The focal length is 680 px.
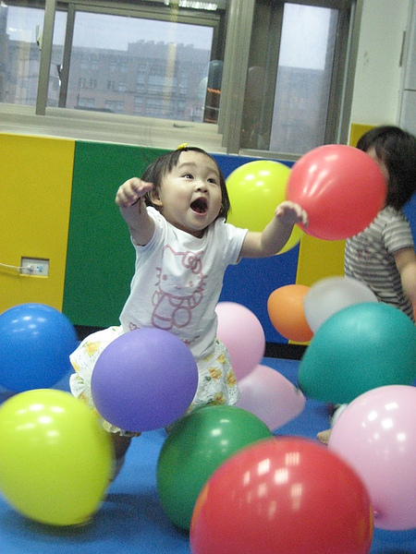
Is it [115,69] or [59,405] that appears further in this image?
[115,69]

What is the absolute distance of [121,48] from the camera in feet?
9.46

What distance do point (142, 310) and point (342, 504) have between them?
0.61m

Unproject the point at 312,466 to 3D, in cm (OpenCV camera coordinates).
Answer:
(12, 23, 81)

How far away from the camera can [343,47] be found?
2.83 metres

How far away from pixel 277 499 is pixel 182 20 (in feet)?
8.25

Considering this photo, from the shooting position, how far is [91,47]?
2.88 m

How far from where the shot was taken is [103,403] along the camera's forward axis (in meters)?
1.05

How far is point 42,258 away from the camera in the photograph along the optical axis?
255 cm

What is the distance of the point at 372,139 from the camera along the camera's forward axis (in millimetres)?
1712

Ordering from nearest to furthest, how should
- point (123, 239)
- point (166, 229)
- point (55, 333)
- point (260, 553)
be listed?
1. point (260, 553)
2. point (166, 229)
3. point (55, 333)
4. point (123, 239)

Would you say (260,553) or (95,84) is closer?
(260,553)

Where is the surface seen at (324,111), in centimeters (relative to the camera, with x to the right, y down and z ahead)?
(50, -71, 288)

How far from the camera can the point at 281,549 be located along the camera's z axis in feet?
2.49

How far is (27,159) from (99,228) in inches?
14.6

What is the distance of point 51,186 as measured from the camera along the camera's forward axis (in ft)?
8.30

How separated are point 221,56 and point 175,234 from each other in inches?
69.8

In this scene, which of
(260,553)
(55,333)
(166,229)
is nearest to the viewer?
(260,553)

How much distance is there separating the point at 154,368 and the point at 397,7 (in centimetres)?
220

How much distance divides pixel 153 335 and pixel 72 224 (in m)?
1.55

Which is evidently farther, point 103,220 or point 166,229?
point 103,220

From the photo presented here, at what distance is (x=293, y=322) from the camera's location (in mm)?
1888

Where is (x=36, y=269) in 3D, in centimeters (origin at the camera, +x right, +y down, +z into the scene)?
(-65, -3, 256)
